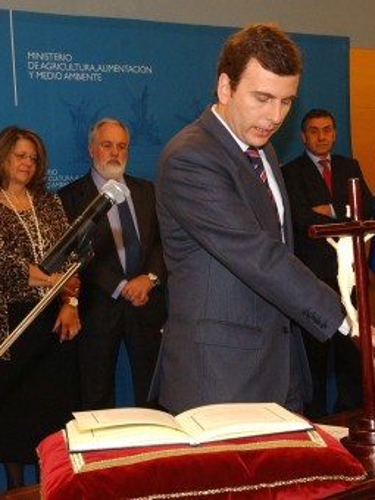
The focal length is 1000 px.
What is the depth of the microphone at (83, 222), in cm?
185.5
